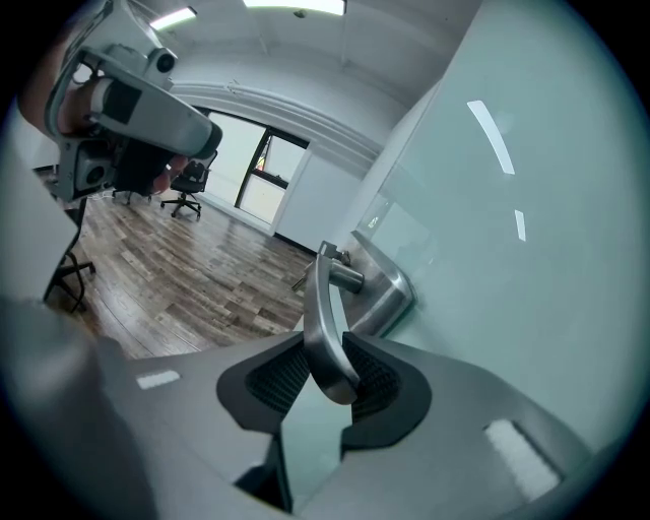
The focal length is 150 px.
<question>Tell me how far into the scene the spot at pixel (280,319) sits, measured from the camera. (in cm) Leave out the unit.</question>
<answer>127.6</answer>
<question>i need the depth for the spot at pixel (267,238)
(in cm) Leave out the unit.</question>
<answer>228.1</answer>
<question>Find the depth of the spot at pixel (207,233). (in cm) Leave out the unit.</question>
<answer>165.5</answer>
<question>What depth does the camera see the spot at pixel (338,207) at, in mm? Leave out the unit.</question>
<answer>2122</answer>
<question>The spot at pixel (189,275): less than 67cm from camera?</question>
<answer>No</answer>
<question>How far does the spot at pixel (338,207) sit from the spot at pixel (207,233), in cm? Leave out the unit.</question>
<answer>179.8</answer>
